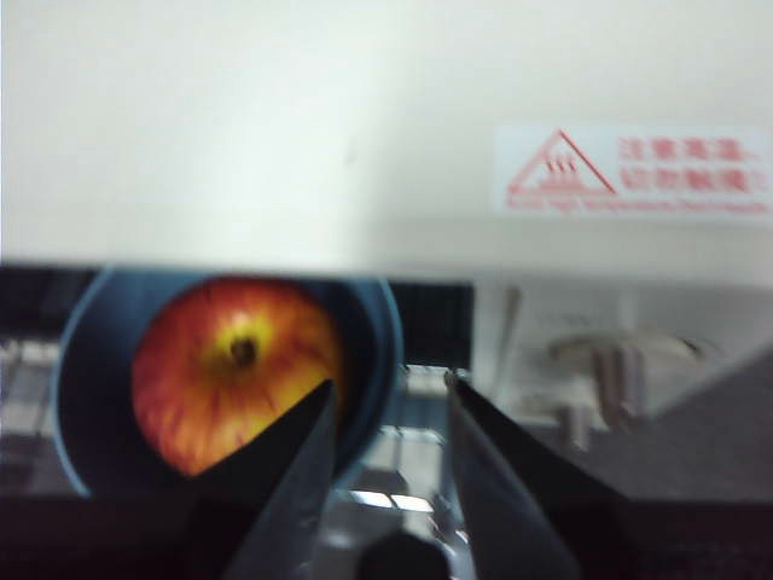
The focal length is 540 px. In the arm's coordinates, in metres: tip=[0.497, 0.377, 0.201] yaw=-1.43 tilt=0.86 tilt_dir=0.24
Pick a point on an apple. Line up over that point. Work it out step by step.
Apple: at (231, 369)
Going straight down, the gripper lands at: (427, 479)
Error right in the image: about -0.056 m
Error up in the image: about 0.018 m
Image right, in the arm's axes = (cos(yaw), sin(yaw)) = (cos(-1.43), sin(-1.43)) = (0.140, -0.990)
Image up, in the arm's axes = (-sin(yaw), cos(yaw)) = (0.990, 0.140)
Move = error right * image right + error up * image up = -0.056 * (0.140, -0.990) + 0.018 * (0.990, 0.140) = (0.010, 0.058) m
Target = tip + move = (0.497, 0.377) + (0.010, 0.058) = (0.507, 0.435) m
Distance to move = sqrt(0.010^2 + 0.058^2) = 0.059 m
Lined up to begin with (within 0.02 m)? 0.059 >= 0.02, so no
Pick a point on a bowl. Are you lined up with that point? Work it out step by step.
Bowl: at (91, 387)
Going straight down, the gripper lands at: (427, 479)
Error right in the image: about -0.114 m
Error up in the image: about 0.019 m
Image right, in the arm's axes = (cos(yaw), sin(yaw)) = (cos(-1.43), sin(-1.43)) = (0.140, -0.990)
Image up, in the arm's axes = (-sin(yaw), cos(yaw)) = (0.990, 0.140)
Move = error right * image right + error up * image up = -0.114 * (0.140, -0.990) + 0.019 * (0.990, 0.140) = (0.003, 0.116) m
Target = tip + move = (0.497, 0.377) + (0.003, 0.116) = (0.500, 0.493) m
Distance to move = sqrt(0.003^2 + 0.116^2) = 0.116 m
Lined up (within 0.02 m)? 0.116 >= 0.02, so no
